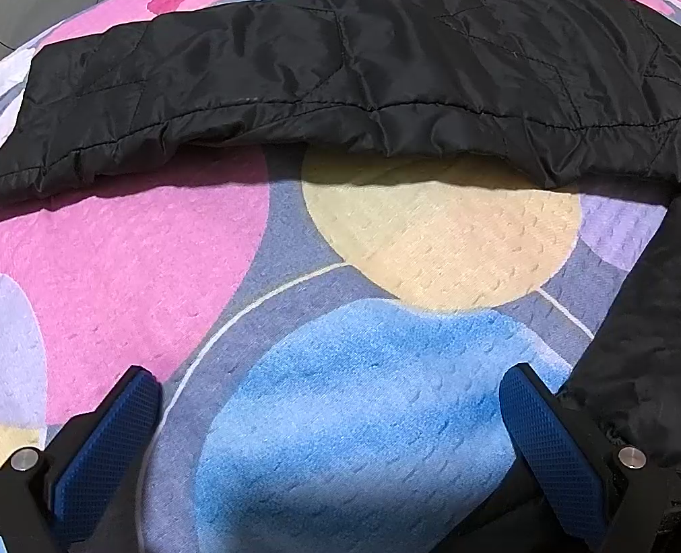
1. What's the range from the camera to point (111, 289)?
11.6 centimetres
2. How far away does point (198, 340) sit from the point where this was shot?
10.8 centimetres
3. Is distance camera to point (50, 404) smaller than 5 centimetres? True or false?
false
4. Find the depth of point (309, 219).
12.8 centimetres
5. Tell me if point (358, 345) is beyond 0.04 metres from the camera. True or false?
true
